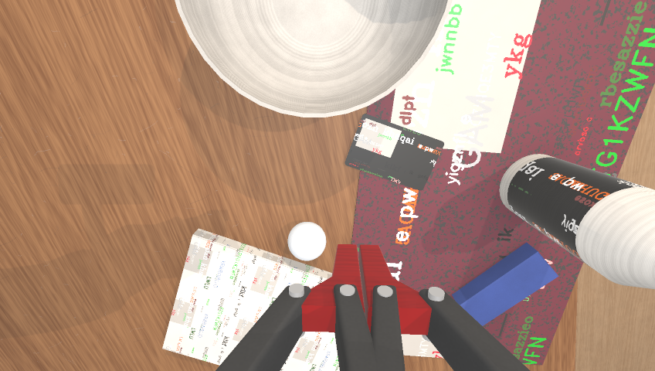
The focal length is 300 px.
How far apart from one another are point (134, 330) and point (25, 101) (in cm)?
28.1

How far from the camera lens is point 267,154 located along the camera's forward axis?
307 millimetres

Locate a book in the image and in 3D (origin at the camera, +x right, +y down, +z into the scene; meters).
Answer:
(237, 300), at (-0.101, 0.129, 0.342)

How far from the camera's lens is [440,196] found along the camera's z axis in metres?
0.316

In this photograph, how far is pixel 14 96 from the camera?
0.292 m

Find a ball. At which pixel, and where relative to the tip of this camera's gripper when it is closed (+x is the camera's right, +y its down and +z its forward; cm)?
[307,241], offset (-3.2, 2.7, 17.4)

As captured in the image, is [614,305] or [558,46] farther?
[614,305]

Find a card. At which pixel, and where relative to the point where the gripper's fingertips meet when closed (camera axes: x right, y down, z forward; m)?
(393, 152), offset (0.053, -0.060, 0.180)

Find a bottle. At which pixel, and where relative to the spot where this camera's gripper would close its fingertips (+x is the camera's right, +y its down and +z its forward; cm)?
[587,215], offset (16.6, -0.7, 8.7)

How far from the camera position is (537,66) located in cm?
27.5

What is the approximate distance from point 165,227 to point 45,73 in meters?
0.182

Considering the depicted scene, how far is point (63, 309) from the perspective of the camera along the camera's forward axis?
37.1 centimetres

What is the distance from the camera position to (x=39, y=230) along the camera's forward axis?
337 millimetres

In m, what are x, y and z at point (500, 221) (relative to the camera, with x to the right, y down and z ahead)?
(0.184, 0.038, 0.324)

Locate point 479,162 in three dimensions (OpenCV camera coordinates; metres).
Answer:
(0.152, -0.023, 0.304)

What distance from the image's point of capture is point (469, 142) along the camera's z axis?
0.977ft

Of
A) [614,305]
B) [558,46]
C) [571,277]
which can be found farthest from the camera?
[614,305]

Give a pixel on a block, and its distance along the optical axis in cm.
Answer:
(505, 284), 32.3 cm

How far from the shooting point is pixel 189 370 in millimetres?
400

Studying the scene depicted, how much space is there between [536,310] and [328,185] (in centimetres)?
29.1

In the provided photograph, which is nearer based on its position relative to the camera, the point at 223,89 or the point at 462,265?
the point at 223,89

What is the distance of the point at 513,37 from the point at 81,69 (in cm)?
39.5
